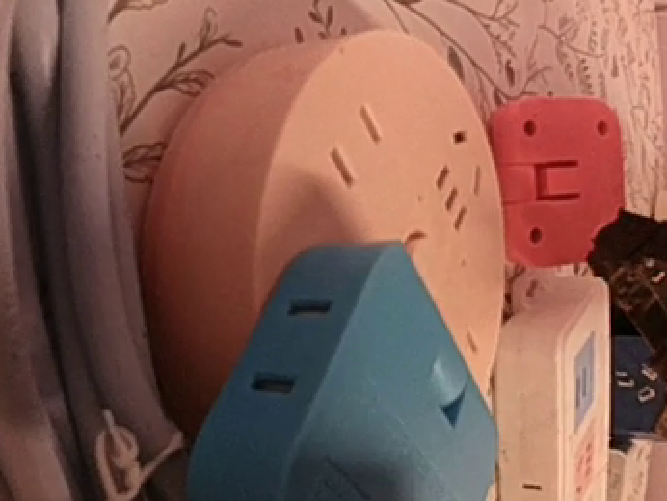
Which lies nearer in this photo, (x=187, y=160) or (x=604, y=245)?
(x=187, y=160)

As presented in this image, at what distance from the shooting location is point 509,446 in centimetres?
24.6

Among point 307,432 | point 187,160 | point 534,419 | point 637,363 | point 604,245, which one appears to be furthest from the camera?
point 637,363

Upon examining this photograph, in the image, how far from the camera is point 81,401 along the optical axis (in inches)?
3.28

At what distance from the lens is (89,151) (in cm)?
8.2

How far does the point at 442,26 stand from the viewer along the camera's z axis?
0.211 m

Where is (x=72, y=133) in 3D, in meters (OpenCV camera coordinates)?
(-0.034, -0.015, 0.081)

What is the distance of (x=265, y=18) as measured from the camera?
14.0 cm

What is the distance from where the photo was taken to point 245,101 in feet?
0.359

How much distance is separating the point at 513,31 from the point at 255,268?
21.8 cm

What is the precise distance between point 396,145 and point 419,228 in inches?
0.73

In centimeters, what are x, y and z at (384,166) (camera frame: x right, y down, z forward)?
(1.0, -1.6, 12.5)

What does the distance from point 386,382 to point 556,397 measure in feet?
0.526

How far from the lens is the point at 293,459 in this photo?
0.074m

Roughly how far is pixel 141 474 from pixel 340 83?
0.072 meters

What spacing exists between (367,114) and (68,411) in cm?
7.4

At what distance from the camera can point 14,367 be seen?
0.242ft

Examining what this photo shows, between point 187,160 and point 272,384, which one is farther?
point 187,160

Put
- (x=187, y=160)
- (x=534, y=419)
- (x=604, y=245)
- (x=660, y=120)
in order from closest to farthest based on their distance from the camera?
(x=187, y=160), (x=604, y=245), (x=534, y=419), (x=660, y=120)

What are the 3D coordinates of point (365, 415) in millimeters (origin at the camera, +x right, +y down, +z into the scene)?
(4, 22, 86)

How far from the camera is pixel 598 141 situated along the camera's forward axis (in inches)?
9.46

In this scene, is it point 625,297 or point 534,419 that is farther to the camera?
point 534,419

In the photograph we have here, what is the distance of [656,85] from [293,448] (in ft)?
2.313
